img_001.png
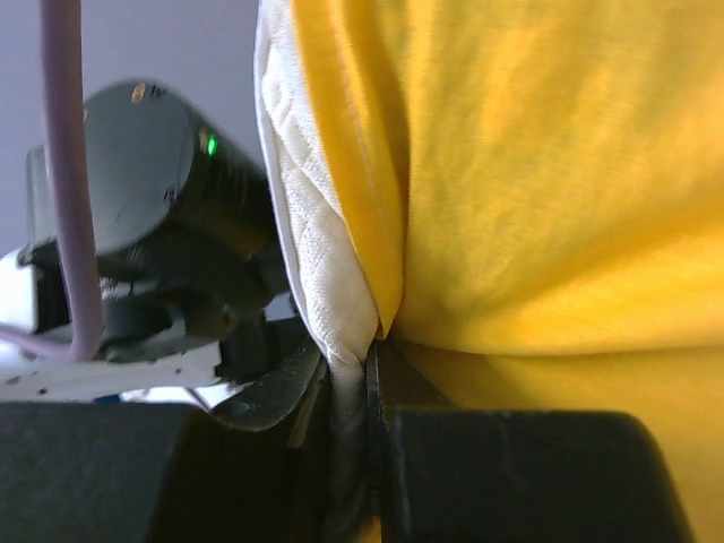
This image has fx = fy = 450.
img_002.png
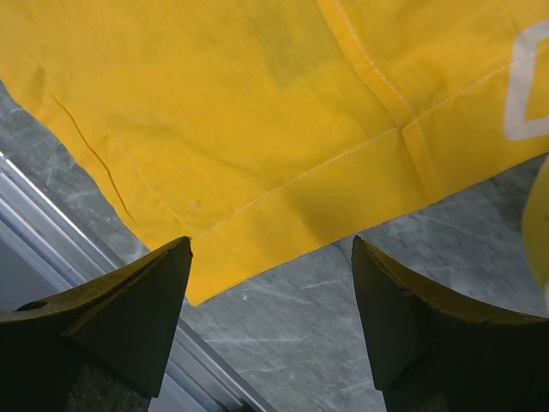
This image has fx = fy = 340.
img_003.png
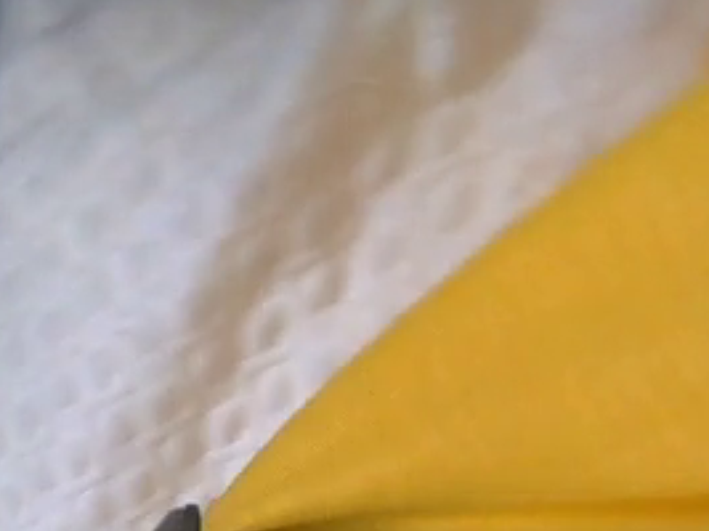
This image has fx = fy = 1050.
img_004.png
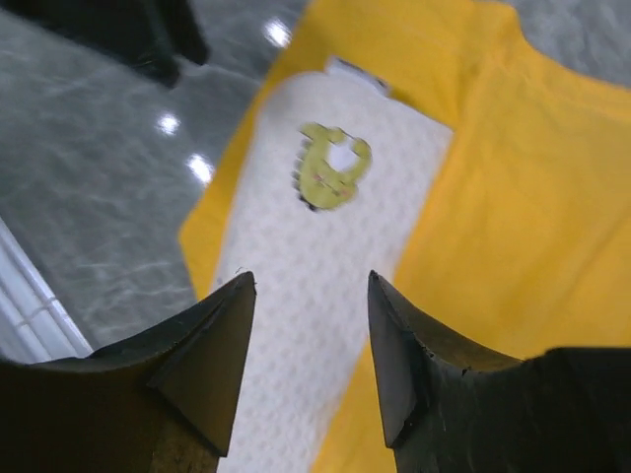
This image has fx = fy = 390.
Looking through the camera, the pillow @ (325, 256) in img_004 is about 28.0 cm away.
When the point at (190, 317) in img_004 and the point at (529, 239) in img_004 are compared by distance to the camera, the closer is the point at (190, 317) in img_004.
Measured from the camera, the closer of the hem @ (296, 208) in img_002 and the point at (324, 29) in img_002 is the point at (324, 29) in img_002.
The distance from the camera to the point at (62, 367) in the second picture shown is 6.5 cm.
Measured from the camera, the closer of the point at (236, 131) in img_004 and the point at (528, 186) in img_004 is the point at (528, 186) in img_004.
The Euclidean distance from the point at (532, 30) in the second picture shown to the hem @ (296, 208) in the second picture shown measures 13.7 cm.
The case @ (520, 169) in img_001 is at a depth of 13.0 cm.
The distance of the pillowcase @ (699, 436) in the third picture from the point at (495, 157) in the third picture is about 6.0 cm.
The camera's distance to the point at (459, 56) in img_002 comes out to 14.4 cm.
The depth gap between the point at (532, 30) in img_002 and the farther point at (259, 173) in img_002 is 7.0 cm.
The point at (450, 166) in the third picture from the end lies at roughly 16.8 cm from the camera.
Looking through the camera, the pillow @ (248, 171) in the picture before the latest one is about 20.2 cm away.
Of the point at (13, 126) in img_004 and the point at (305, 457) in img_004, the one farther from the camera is the point at (13, 126) in img_004.
